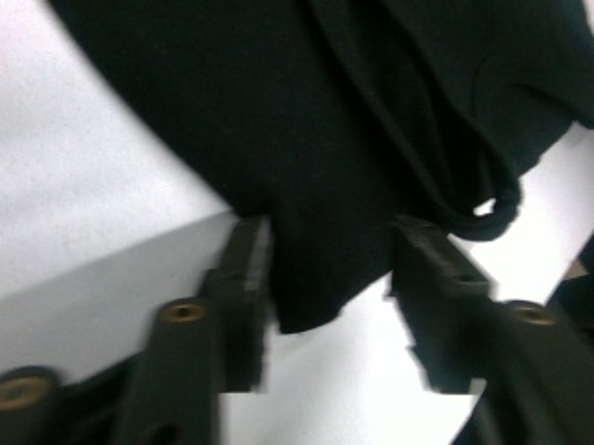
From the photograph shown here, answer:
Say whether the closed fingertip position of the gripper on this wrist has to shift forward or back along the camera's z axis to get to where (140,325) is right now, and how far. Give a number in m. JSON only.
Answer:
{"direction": "back", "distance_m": 0.020}

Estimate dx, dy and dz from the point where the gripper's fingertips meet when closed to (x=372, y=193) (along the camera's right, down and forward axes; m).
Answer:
(0.013, -0.016, 0.009)

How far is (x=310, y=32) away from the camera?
120 mm

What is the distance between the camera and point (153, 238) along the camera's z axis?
9.8 centimetres

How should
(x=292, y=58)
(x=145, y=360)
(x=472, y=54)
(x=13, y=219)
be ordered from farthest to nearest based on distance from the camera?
(x=472, y=54) > (x=292, y=58) > (x=13, y=219) > (x=145, y=360)

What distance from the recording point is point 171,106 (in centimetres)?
10.3

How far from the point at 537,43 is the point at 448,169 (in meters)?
0.14

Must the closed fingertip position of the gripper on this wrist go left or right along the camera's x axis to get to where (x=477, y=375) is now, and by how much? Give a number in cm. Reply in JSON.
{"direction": "right", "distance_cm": 2.2}

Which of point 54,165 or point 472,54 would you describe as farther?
point 472,54

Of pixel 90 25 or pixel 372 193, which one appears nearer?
pixel 90 25

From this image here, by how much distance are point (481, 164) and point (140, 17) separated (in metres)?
0.12

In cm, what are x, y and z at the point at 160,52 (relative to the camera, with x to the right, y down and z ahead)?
(-3.6, -4.4, 10.5)

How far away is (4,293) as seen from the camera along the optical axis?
0.08m

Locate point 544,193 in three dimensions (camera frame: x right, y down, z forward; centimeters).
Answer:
(13.8, -1.6, 22.3)

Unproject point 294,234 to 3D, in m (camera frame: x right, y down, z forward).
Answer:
(-0.001, 0.003, 0.099)

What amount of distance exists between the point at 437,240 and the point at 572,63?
0.24m

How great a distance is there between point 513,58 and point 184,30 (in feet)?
0.59

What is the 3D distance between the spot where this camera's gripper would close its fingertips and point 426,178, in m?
0.04

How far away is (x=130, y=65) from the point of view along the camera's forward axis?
10.1cm

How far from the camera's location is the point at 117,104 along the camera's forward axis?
0.10 m

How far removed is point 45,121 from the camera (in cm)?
8.9

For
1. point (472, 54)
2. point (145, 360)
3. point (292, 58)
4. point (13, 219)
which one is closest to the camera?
point (145, 360)

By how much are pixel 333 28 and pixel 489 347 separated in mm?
101

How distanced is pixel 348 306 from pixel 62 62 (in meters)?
0.10

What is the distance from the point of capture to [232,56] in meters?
0.11

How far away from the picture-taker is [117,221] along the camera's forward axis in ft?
0.31

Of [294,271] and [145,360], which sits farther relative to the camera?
[294,271]
